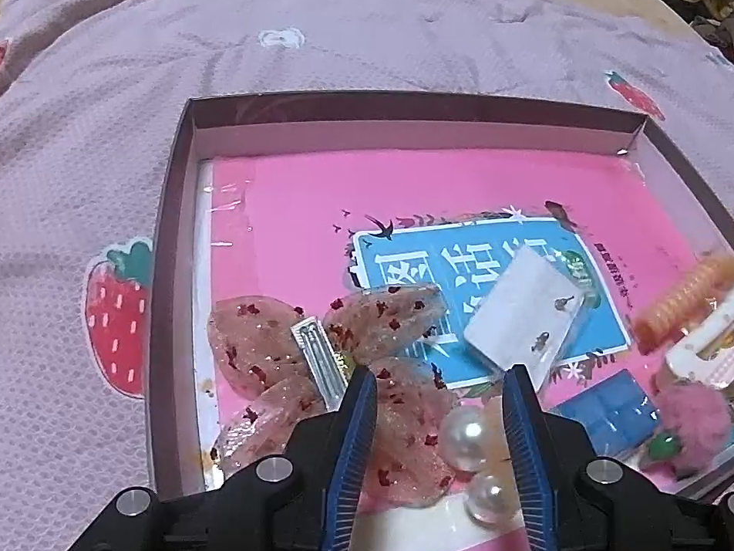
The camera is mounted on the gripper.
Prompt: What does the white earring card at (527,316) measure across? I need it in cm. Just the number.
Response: 4.3

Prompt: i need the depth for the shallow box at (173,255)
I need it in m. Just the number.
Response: 0.165

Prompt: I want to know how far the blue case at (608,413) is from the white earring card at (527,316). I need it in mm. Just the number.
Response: 55

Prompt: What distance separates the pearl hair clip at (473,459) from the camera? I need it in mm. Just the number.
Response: 149

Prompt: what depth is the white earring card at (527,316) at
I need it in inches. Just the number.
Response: 7.9

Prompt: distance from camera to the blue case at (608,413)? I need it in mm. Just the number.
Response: 165

